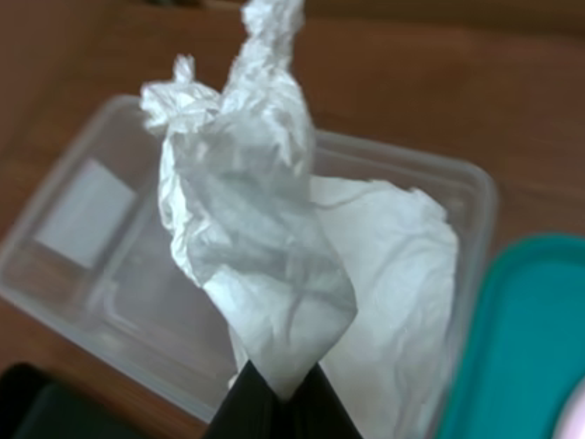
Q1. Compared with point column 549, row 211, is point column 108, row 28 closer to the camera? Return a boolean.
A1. False

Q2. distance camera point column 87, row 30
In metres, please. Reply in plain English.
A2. The camera is separated from point column 87, row 30 by 0.627m.

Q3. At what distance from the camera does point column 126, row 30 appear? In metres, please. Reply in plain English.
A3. Point column 126, row 30 has a depth from the camera of 0.629m.

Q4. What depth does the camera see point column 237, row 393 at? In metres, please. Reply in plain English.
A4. From the lens, point column 237, row 393 is about 0.073m away.

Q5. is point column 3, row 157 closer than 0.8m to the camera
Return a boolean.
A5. True

